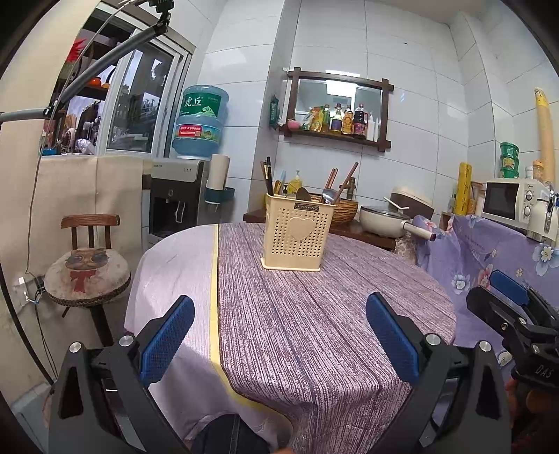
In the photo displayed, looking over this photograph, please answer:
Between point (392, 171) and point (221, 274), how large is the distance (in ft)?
4.418

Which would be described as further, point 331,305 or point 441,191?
point 441,191

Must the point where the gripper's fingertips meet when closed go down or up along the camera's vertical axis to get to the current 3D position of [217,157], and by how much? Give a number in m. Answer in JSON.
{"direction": "up", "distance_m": 0.386}

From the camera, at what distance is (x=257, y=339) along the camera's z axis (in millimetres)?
237

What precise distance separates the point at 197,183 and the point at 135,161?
0.373 m

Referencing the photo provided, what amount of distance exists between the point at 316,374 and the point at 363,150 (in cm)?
142.3

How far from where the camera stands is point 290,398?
17.0 cm

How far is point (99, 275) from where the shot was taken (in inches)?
17.00

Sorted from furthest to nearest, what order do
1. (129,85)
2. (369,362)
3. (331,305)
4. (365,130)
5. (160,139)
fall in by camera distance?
(365,130)
(160,139)
(129,85)
(331,305)
(369,362)

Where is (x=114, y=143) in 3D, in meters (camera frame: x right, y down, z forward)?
(-0.791, -0.436, 0.728)

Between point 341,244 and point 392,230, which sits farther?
point 392,230

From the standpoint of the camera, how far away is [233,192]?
108.6 cm

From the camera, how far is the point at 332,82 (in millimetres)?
1230

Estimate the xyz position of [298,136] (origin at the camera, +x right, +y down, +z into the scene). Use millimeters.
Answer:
(130, -688, 1384)

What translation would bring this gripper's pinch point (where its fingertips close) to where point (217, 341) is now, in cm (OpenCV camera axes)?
(-7.3, 9.0, 9.0)

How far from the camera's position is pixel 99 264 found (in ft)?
1.594

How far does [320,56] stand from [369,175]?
1.005m

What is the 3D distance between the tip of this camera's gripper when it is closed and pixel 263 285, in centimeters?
25.5

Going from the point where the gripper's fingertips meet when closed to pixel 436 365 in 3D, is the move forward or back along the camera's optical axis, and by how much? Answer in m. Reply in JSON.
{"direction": "back", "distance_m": 0.082}

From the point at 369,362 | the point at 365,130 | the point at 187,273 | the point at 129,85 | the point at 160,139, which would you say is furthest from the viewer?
the point at 365,130

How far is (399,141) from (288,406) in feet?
5.122

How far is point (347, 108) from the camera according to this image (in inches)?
47.82

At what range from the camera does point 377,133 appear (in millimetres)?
1193

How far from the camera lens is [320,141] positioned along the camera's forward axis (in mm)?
1358

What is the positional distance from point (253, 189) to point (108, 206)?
780 millimetres

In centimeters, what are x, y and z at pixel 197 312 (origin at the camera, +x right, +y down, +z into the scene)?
(-11.3, 10.7, 26.7)

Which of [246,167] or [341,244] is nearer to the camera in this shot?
[341,244]
